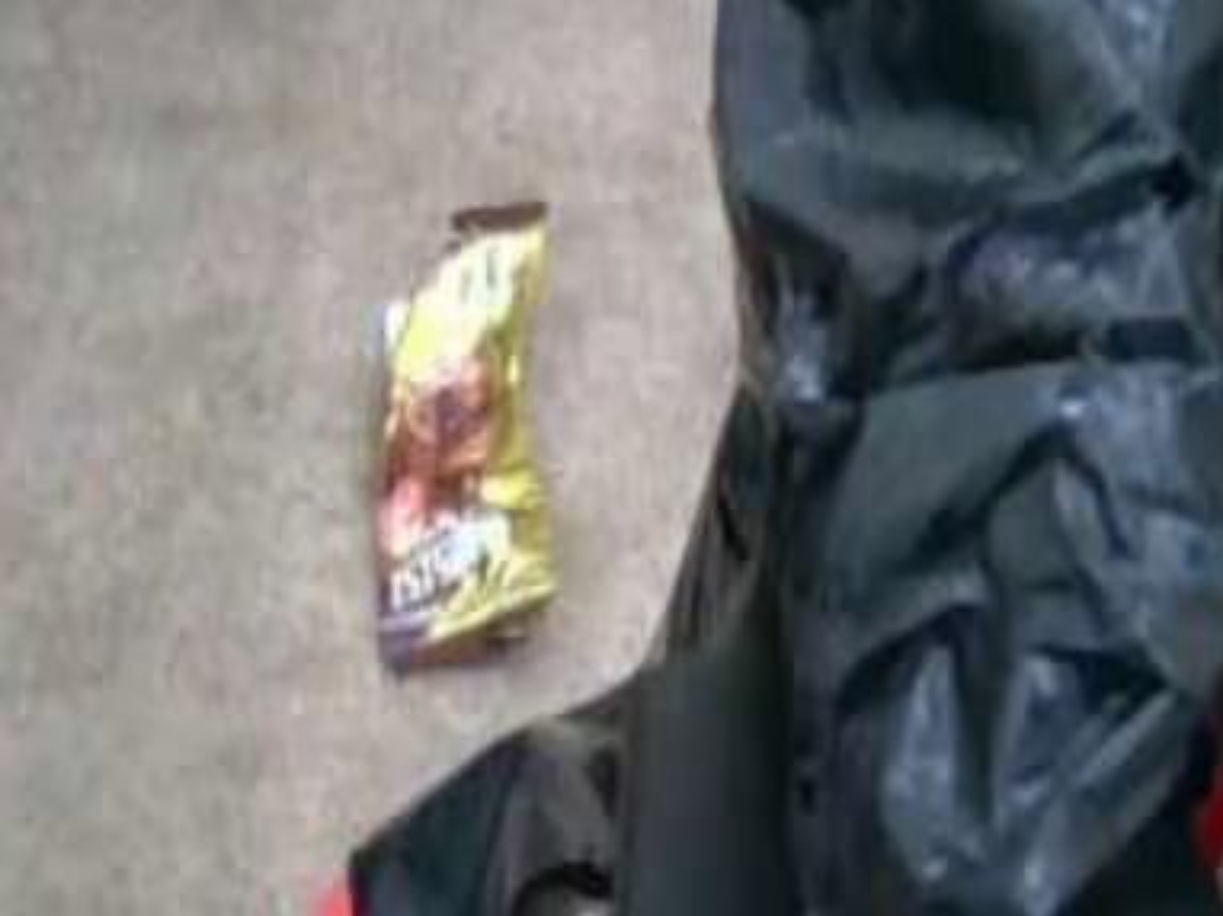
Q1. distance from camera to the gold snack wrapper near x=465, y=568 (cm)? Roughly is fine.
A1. The depth is 65 cm.

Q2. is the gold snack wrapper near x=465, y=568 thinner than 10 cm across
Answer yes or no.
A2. Yes.

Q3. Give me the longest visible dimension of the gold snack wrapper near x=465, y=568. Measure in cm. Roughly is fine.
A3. Approximately 19 cm.

